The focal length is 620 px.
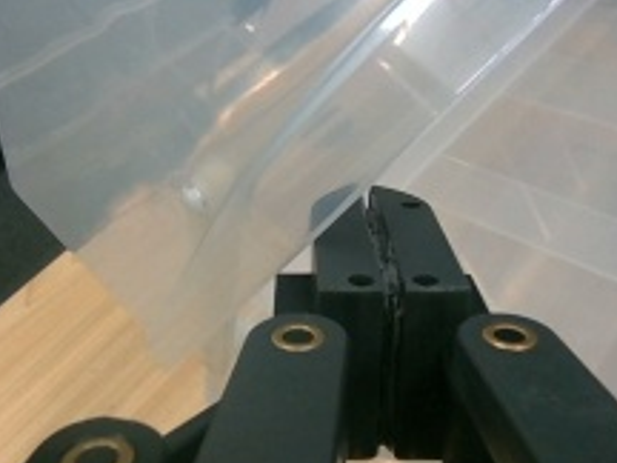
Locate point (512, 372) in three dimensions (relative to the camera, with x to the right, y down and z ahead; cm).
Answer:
(2.3, 1.6, 7.0)

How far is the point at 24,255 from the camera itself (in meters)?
1.450

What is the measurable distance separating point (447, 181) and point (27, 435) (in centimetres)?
29.7

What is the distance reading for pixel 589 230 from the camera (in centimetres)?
36.8

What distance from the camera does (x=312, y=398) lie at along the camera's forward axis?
67 mm

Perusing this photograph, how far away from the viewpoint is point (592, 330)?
12.62 inches

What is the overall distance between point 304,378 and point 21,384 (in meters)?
0.344

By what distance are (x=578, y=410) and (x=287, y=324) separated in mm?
36

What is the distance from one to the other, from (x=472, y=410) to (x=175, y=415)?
28.3 cm

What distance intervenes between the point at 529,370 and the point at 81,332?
35.6cm

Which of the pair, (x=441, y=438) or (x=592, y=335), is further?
(x=592, y=335)

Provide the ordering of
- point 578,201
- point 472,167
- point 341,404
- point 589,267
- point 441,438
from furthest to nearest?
point 472,167, point 578,201, point 589,267, point 441,438, point 341,404

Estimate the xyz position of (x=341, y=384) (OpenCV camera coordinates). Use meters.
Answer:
(0.004, 0.017, 0.069)

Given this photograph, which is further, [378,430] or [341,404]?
[378,430]

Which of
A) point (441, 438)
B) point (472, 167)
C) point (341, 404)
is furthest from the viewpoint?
point (472, 167)

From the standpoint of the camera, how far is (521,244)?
368 millimetres

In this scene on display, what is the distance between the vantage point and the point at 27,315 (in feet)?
1.314

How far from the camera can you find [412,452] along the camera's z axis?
0.091m

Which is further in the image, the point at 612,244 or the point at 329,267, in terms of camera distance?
the point at 612,244

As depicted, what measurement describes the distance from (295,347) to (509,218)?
1.093ft

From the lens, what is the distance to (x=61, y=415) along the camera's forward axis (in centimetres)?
34.3

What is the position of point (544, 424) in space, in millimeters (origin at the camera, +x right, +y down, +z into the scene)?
(24, 20, 62)

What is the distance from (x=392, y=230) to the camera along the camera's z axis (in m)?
0.106
